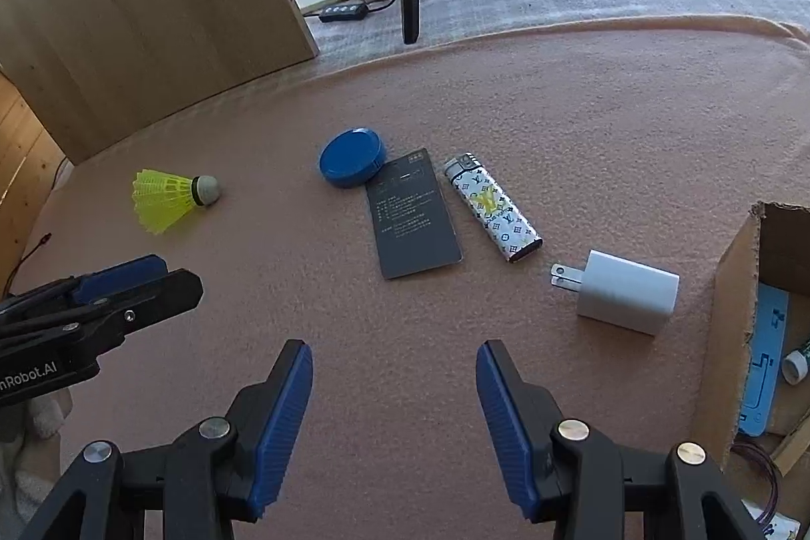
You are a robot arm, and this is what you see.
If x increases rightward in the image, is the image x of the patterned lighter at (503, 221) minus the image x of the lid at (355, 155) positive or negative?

Positive.

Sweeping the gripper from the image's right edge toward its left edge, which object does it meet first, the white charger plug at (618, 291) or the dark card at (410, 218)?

The white charger plug.

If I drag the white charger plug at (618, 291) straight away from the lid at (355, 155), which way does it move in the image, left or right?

Right.

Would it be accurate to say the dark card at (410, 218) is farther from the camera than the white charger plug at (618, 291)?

Yes.

